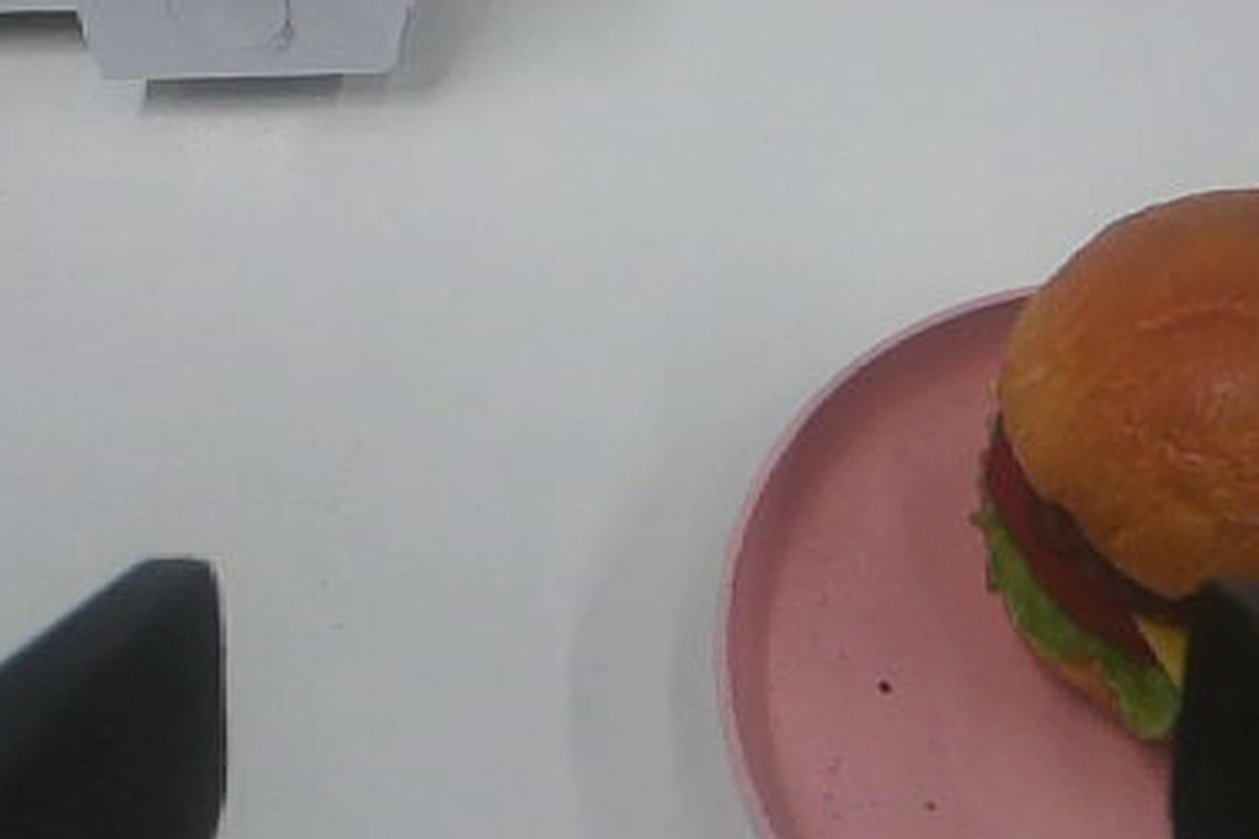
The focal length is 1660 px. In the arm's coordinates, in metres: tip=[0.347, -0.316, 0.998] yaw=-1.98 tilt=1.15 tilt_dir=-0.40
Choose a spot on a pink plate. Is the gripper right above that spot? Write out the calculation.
Pink plate: pixel (884, 717)
Spot straight below the gripper: below the picture
Offset right in the picture ≈ 0.041 m
Offset up in the picture ≈ 0.128 m
Picture right, in the arm's axes = (cos(yaw), sin(yaw)) = (cos(-1.98), sin(-1.98)) = (-0.398, -0.917)
Picture up, in the arm's axes = (-sin(yaw), cos(yaw)) = (0.917, -0.398)
Move = offset right × picture right + offset up × picture up = 0.041 × (-0.398, -0.917) + 0.128 × (0.917, -0.398) = (0.101, -0.089) m
Goal = tip + move = (0.347, -0.316) + (0.101, -0.089) = (0.448, -0.405) m
Length of the move = √(0.101² + (-0.089)²) = 0.135 m
Lined up (within 0.02 m)? 0.135 ≥ 0.02, so no
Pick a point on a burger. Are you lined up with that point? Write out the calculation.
Burger: pixel (1257, 451)
Spot straight below the gripper: below the picture
Offset right in the picture ≈ 0.107 m
Offset up in the picture ≈ 0.137 m
Picture right, in the arm's axes = (cos(yaw), sin(yaw)) = (cos(-1.98), sin(-1.98)) = (-0.398, -0.917)
Picture up, in the arm's axes = (-sin(yaw), cos(yaw)) = (0.917, -0.398)
Move = offset right × picture right + offset up × picture up = 0.107 × (-0.398, -0.917) + 0.137 × (0.917, -0.398) = (0.083, -0.153) m
Goal = tip + move = (0.347, -0.316) + (0.083, -0.153) = (0.430, -0.469) m
Length of the move = √(0.083² + (-0.153)²) = 0.174 m
Lined up (within 0.02 m)? 0.174 ≥ 0.02, so no
